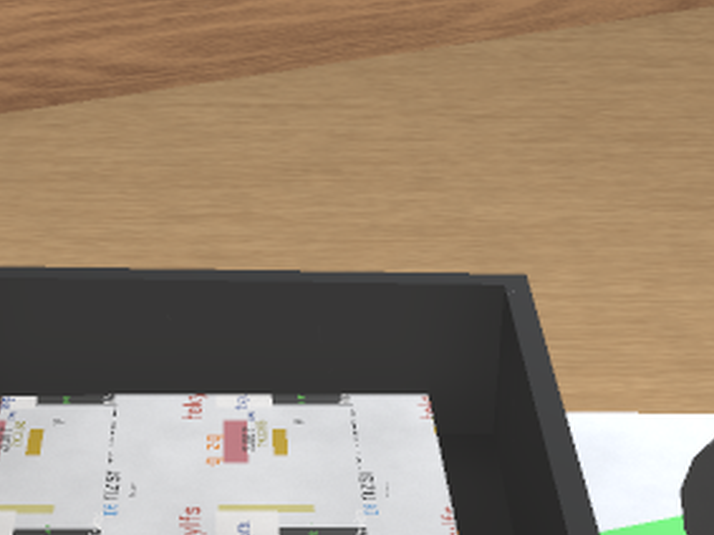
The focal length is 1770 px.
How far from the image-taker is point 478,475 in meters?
0.738

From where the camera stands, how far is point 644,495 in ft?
2.413

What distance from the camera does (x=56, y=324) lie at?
0.736m

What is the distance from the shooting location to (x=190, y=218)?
2.847m
